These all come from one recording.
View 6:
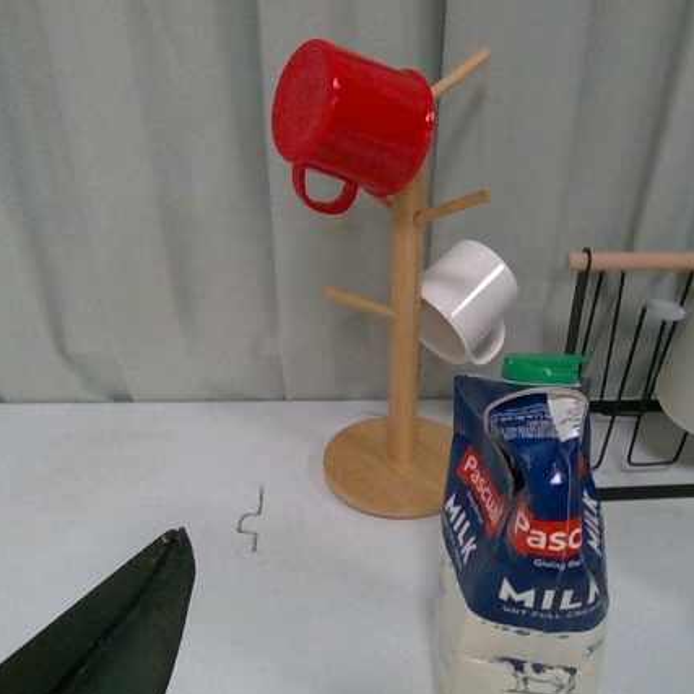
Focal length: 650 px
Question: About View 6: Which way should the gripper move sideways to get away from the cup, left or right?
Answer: left

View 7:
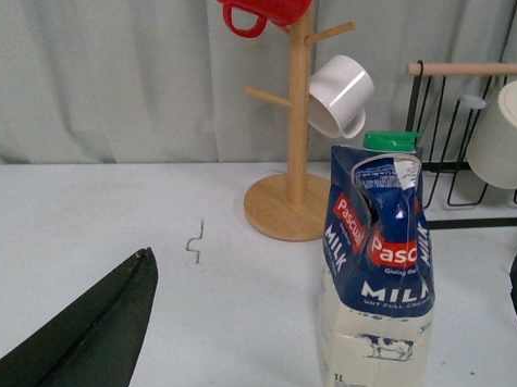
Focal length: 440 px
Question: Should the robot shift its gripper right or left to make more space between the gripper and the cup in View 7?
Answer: left

